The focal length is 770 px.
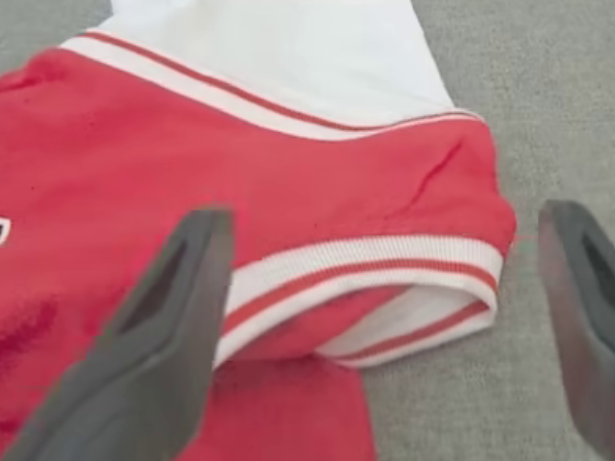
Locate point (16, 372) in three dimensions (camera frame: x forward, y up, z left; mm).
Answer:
(186, -32, 65)

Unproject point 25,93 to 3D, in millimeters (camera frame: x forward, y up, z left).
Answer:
(261, 45, 90)

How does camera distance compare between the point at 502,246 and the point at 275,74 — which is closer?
the point at 502,246

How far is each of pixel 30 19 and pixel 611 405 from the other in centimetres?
31.8

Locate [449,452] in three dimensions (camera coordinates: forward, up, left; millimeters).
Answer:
(184, -54, -35)

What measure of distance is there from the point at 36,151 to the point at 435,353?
0.448 feet

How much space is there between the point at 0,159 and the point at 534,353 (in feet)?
0.549

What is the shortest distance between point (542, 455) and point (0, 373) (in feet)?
0.420

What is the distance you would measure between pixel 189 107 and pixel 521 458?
0.150 m

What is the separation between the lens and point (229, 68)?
273 mm

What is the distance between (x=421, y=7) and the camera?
324mm

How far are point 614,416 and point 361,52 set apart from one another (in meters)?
0.232

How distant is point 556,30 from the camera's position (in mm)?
303

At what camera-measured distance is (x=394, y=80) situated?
0.281m

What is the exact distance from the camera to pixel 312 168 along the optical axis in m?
0.223

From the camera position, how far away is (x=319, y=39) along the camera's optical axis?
301 millimetres

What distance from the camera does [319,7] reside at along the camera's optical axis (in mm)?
319

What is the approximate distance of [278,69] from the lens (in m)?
0.281

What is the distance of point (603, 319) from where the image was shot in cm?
8.6
